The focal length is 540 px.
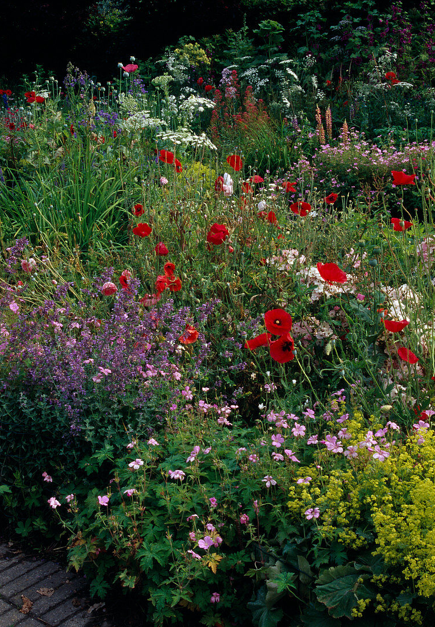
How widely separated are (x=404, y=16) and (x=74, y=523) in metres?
10.8

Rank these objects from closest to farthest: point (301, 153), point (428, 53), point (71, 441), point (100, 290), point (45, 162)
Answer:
1. point (71, 441)
2. point (100, 290)
3. point (45, 162)
4. point (301, 153)
5. point (428, 53)

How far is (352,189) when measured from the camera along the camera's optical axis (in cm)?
637

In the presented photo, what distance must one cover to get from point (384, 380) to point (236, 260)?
5.10 feet

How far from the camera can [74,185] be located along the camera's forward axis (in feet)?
16.3

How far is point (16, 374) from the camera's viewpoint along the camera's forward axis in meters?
2.92

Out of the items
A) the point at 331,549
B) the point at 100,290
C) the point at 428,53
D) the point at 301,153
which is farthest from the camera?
the point at 428,53

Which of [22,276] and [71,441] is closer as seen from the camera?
[71,441]

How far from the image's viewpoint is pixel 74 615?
7.67ft

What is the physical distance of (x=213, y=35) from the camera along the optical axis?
13.3 metres

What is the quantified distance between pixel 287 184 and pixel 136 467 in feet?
8.75

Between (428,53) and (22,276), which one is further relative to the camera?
(428,53)

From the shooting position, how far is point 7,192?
535 cm

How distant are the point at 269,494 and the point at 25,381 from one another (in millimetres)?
1439

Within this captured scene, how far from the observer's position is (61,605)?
240 centimetres

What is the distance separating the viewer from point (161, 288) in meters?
3.15

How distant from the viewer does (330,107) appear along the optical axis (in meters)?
8.61

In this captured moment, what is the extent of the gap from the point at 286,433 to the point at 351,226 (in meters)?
2.35

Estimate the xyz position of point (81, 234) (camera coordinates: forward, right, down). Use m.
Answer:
(4.78, -1.20, -0.69)

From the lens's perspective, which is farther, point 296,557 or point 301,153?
point 301,153

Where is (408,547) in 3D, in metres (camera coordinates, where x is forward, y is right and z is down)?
(1.69, 0.59, 0.73)

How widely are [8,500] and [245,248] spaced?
226cm

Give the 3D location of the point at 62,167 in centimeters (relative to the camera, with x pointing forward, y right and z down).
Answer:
(530, -150, -142)
